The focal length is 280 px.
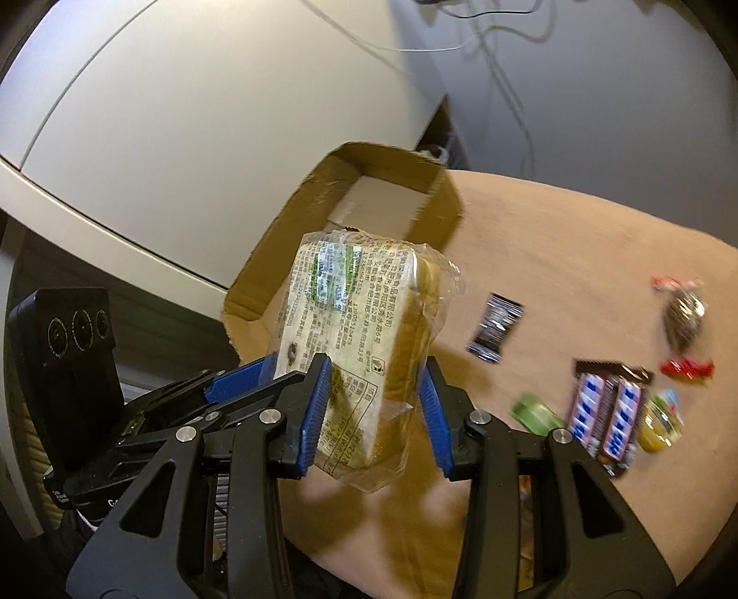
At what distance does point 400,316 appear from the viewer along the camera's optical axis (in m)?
0.101

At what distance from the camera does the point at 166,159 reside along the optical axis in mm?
222

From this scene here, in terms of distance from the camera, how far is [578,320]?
0.174 metres

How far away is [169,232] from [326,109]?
10.93 inches

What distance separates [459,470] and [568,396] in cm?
15.9

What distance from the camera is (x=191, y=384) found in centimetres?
14.0

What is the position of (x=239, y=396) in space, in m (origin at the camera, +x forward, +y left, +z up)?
(0.108, 0.057, -0.046)

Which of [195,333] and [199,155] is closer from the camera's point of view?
[199,155]

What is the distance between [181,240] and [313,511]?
1.059ft

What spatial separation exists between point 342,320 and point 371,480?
75 millimetres

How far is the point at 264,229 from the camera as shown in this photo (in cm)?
35.2

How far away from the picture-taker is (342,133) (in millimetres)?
393

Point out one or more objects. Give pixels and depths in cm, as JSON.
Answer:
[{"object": "worktop", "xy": [577, 258], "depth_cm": 18.8}, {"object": "small dark packet", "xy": [496, 328], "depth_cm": 20.1}, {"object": "green candy", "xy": [535, 413], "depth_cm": 16.6}]

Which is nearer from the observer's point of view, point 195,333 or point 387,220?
point 387,220

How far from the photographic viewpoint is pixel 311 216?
1.115 ft

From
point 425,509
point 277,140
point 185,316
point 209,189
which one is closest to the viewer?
point 425,509

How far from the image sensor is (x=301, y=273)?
0.141 meters

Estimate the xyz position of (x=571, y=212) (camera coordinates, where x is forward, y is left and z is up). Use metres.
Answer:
(0.202, -0.180, 0.070)
